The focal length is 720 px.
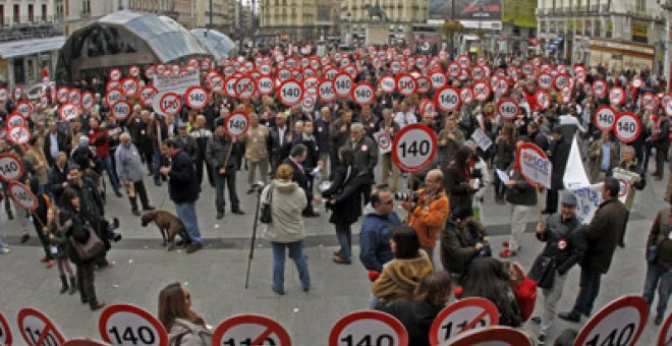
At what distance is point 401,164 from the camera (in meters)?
8.27

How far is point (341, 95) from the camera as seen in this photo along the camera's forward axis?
715 inches

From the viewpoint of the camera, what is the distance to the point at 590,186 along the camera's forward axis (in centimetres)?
773

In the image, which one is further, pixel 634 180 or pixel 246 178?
pixel 246 178

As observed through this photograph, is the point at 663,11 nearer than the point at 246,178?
No

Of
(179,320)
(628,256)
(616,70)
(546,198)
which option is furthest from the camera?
(616,70)

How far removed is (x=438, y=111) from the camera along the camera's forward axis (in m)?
18.7

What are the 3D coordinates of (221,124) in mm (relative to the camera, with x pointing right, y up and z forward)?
(-2106, 889, 13219)

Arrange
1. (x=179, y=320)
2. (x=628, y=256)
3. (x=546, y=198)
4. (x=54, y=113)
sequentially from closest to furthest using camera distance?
(x=179, y=320), (x=628, y=256), (x=546, y=198), (x=54, y=113)

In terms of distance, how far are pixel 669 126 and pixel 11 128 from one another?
13162 mm

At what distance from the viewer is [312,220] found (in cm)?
1209

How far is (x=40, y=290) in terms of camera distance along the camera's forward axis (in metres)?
9.11

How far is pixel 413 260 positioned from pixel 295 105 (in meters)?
9.89

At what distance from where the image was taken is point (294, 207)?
324 inches

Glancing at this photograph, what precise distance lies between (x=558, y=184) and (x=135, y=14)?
95.5 ft

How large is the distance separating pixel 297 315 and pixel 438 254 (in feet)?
9.25

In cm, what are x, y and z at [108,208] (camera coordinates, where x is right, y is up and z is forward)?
(-418, -65, 1321)

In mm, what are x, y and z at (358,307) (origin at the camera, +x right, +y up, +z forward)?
(266, -1564, 8336)

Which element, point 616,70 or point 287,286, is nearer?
point 287,286

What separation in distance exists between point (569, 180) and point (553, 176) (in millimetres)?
3820

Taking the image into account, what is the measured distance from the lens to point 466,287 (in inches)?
211

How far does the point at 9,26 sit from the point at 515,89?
35873 mm

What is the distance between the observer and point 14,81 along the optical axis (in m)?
45.1
